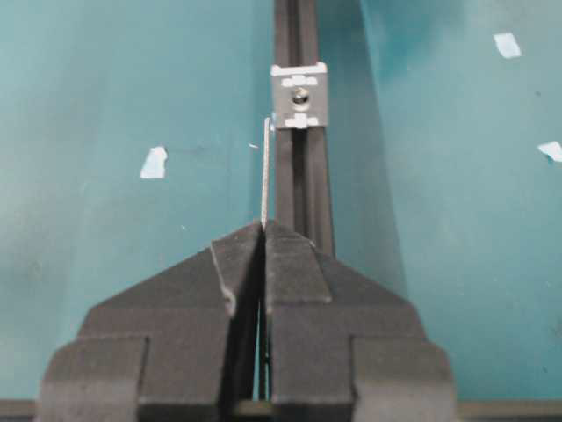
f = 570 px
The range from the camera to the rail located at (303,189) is 20.6 cm.
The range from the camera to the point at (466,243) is 22.6 cm.
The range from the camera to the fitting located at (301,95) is 20.5 cm.
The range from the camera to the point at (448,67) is 28.4 cm.
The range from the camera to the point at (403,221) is 23.4 cm.
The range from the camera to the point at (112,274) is 23.0 cm.
